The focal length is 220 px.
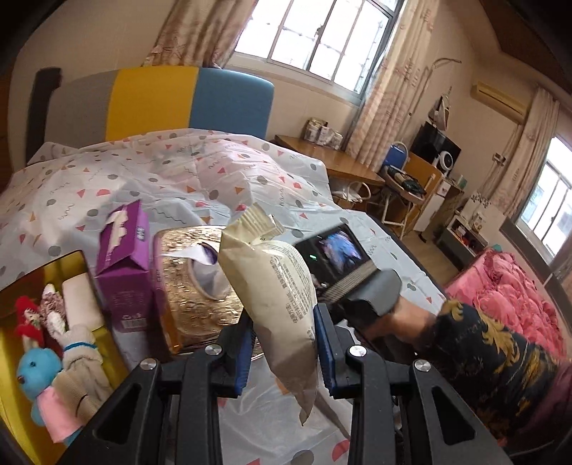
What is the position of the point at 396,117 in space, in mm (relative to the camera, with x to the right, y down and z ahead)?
(805, -950, 1217)

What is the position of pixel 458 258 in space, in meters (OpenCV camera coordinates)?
(1.968, 0.101, 1.905)

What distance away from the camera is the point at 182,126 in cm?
74.2

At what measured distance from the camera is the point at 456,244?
75.41 inches

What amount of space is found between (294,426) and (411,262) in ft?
1.868

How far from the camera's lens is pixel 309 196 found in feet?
2.248

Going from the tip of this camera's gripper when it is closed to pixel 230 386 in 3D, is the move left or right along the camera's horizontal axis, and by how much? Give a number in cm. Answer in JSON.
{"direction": "left", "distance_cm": 1.8}

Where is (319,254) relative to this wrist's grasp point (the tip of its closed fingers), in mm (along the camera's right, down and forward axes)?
(39, -29, 108)

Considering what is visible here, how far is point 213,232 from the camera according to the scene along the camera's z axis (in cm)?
27.8

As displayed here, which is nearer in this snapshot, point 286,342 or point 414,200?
point 286,342

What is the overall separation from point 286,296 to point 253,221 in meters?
0.038

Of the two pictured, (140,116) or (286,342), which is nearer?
(286,342)

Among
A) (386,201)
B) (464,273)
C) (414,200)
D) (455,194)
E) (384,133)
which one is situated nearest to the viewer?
(464,273)

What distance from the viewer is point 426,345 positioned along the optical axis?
0.598ft

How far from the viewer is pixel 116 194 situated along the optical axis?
413mm

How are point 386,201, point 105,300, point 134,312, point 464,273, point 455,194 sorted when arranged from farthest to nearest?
point 455,194 → point 386,201 → point 464,273 → point 134,312 → point 105,300

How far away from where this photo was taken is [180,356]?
0.166 metres

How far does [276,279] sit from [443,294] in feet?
2.127

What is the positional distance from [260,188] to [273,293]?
18.15 inches

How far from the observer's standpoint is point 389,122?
124.3 centimetres

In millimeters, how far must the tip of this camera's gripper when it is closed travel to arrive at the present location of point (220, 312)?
92

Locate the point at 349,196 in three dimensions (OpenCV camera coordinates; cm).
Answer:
(36.0, -29.1, 115.1)

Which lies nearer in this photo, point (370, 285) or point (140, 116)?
point (370, 285)

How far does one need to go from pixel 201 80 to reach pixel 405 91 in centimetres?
134.2

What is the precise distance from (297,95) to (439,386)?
1475 mm

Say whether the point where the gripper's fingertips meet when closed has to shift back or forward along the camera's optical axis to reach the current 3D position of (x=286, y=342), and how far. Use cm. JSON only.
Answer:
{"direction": "back", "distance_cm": 3.5}

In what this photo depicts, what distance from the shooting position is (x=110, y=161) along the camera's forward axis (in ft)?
1.589
